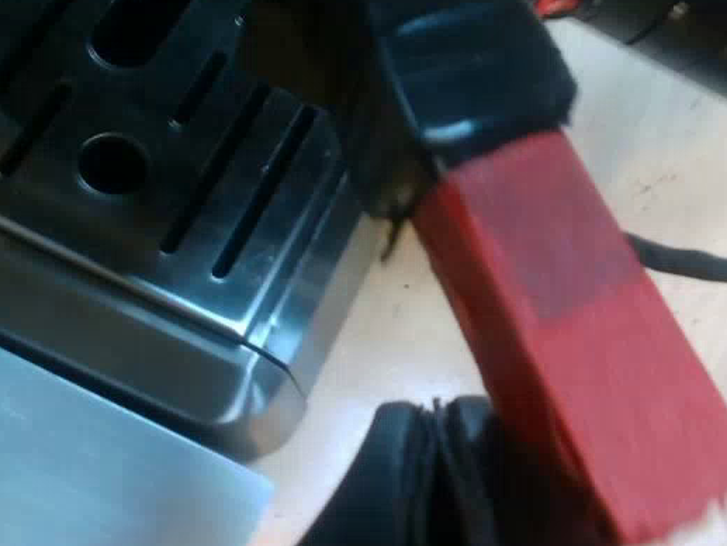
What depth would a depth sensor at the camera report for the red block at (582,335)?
0.09 meters
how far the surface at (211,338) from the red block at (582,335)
0.15 meters
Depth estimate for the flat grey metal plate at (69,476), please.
0.22 meters
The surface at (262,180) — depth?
0.25 meters
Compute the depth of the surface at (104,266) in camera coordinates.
0.23 meters
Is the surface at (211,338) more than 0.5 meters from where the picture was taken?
nope
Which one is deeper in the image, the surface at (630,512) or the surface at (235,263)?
the surface at (235,263)
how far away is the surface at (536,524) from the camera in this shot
0.08 meters
